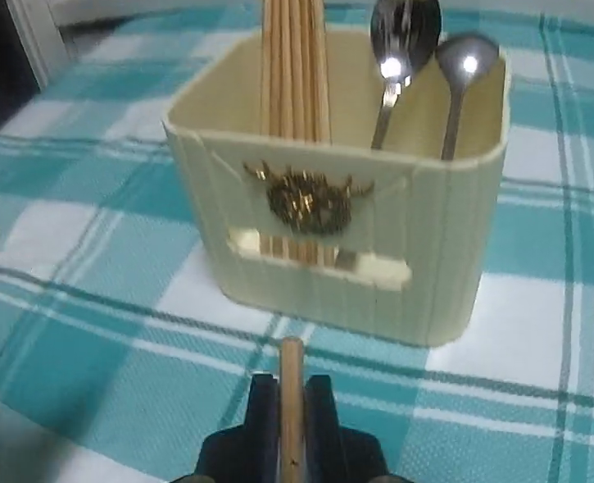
Point (404, 165) — depth? Use a full sentence. The depth of point (404, 165) is 18.6 centimeters.
Point (393, 348) — depth? Use a full sentence. The depth of point (393, 348) is 26.8 centimeters.
Point (213, 111) — depth? Use a full sentence. The depth of point (213, 111) is 27.2 centimeters.
Point (340, 198) — depth? Use a full sentence. The depth of point (340, 198) is 20.7 centimeters.
Point (468, 333) — depth? Use a full sentence. The depth of point (468, 333) is 26.8 centimeters.
